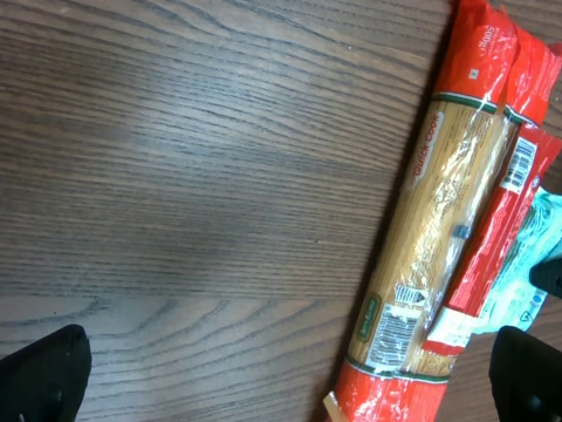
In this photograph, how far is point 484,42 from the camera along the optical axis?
0.223m

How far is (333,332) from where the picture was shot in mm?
264

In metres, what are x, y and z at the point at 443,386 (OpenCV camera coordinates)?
(0.117, 0.126, 0.271)

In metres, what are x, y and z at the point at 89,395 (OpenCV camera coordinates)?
(-0.108, 0.104, 0.213)

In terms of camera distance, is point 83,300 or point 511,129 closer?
point 83,300

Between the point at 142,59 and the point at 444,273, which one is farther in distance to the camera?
the point at 444,273

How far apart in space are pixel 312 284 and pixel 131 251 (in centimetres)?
11.3

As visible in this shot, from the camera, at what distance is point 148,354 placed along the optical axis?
0.220 metres

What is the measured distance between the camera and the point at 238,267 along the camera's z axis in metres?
0.228

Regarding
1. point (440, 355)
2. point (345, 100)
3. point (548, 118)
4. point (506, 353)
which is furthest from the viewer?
point (548, 118)

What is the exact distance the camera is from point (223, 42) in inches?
7.74

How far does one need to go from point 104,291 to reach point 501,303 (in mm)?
279

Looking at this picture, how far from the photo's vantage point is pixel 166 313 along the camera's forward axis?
8.60 inches

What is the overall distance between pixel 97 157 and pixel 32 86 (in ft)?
0.134

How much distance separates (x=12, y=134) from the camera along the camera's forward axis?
17.3cm

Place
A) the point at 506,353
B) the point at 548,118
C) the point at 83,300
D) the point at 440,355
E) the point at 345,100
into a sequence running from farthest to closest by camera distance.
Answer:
the point at 548,118 > the point at 440,355 > the point at 345,100 > the point at 83,300 > the point at 506,353

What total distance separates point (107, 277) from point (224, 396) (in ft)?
0.361

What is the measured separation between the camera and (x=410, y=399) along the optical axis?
261mm

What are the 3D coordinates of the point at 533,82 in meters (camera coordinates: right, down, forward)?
(0.157, -0.080, 0.232)

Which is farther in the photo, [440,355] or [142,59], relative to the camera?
[440,355]

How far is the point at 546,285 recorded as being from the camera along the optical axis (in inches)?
11.26

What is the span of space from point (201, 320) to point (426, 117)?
7.41 inches

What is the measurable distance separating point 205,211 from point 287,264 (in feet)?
0.205
